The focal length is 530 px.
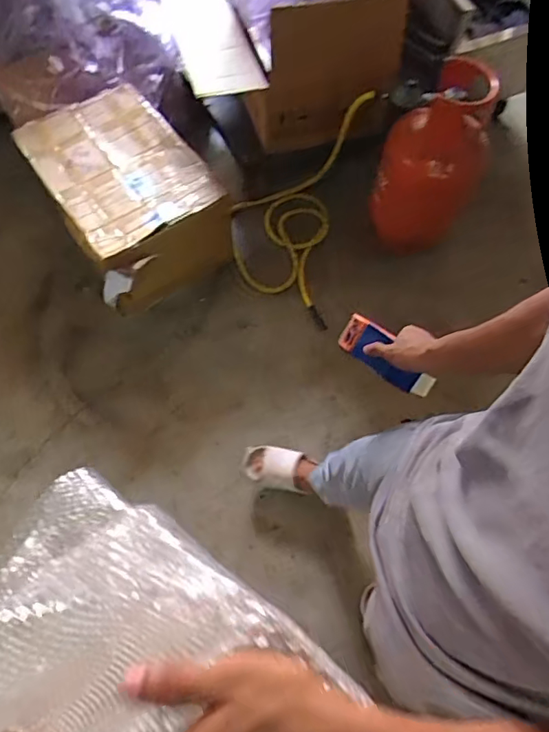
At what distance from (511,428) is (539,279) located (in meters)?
1.529

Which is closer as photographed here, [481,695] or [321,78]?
[481,695]

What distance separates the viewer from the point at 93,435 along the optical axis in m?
1.503

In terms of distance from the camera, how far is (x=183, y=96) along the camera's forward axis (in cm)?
185.6

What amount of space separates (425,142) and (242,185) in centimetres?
65.0

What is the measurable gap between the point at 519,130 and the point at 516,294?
64.2 centimetres

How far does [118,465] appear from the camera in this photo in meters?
1.484

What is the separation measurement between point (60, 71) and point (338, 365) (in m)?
1.281

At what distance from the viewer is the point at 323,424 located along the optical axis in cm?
152.7

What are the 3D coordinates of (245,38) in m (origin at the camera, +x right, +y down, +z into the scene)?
(-0.085, -0.957, 1.560)

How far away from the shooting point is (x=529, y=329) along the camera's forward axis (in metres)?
0.588

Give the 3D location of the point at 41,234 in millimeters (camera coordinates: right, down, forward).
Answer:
(-827, -468, 1895)

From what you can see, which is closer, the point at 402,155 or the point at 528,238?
the point at 402,155

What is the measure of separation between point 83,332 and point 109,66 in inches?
34.28

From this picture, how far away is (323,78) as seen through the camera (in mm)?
1580

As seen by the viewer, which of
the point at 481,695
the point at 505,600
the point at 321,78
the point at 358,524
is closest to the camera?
the point at 505,600

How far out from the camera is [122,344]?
63.68 inches

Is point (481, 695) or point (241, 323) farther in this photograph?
point (241, 323)

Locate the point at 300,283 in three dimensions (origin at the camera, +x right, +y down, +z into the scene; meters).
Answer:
(0.084, -0.270, 1.740)

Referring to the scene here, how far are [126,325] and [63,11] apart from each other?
1079 millimetres

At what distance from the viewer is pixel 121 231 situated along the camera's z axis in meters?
1.481

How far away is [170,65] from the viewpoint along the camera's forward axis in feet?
6.066

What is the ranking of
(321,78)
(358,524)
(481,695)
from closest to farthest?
(481,695)
(358,524)
(321,78)
